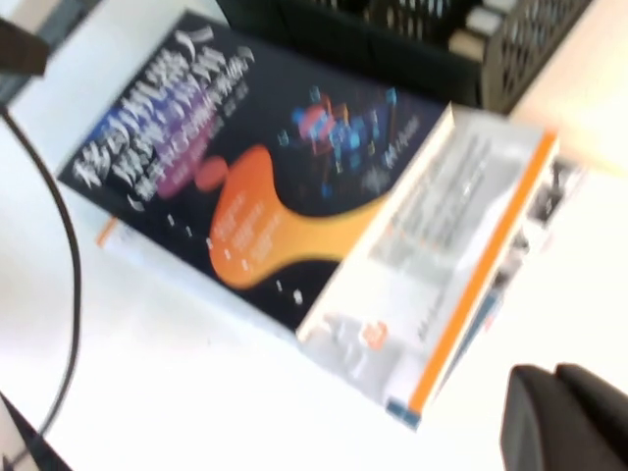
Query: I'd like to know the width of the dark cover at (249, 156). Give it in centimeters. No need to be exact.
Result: Around 16 cm
